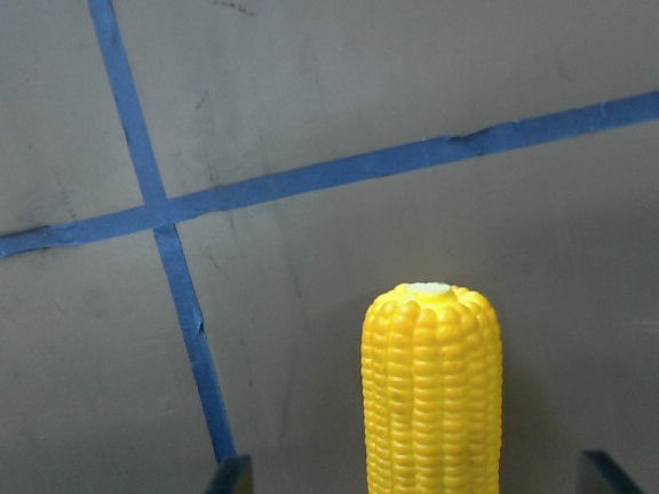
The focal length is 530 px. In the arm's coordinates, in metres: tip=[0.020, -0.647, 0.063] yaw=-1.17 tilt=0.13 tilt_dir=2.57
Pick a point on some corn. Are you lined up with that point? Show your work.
Corn: at (430, 342)
Spot straight below the gripper: (411, 444)
Gap right in the image ~ 0.006 m
Gap up in the image ~ 0.034 m
Image right, in the arm's axes = (cos(yaw), sin(yaw)) = (cos(-1.17), sin(-1.17)) = (0.390, -0.921)
Image up, in the arm's axes = (-sin(yaw), cos(yaw)) = (0.921, 0.390)
Move = gap right * image right + gap up * image up = 0.006 * (0.390, -0.921) + 0.034 * (0.921, 0.390) = (0.034, 0.008) m
Target = tip + move = (0.020, -0.647) + (0.034, 0.008) = (0.054, -0.639) m
Distance to move = sqrt(0.034**2 + 0.008**2) = 0.035 m
Lined up (within 0.02 m)? 0.035 >= 0.02, so no
